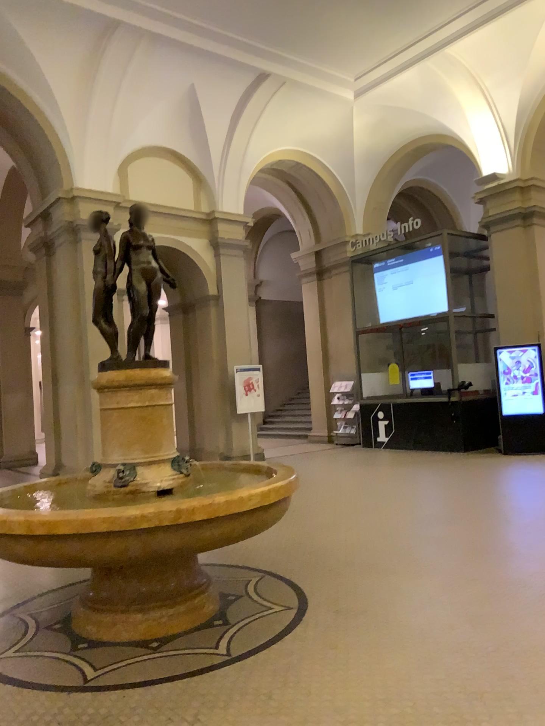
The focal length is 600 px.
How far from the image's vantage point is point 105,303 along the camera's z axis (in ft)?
12.3

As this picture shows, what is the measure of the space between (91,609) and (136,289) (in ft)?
6.19

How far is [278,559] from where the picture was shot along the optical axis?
4.49 metres

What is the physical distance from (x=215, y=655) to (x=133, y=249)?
7.70 feet

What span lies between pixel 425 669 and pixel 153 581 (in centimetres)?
160

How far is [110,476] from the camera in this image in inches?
139

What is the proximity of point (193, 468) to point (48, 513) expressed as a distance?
1288 mm

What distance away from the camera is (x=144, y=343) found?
3.76 m

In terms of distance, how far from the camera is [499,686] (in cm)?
253

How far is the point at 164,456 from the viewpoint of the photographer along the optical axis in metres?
3.72

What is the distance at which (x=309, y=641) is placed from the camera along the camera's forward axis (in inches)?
122

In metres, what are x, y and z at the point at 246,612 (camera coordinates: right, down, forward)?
(-0.14, 1.52, 3.55)

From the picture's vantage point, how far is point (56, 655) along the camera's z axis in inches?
123

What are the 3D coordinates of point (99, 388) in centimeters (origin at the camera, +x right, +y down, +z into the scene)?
(-103, 20, 361)

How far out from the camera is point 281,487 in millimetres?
3414

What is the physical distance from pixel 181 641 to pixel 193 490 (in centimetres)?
79

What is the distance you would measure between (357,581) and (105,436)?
188cm

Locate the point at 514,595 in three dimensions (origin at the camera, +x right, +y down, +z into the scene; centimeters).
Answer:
(142, 141, 353)
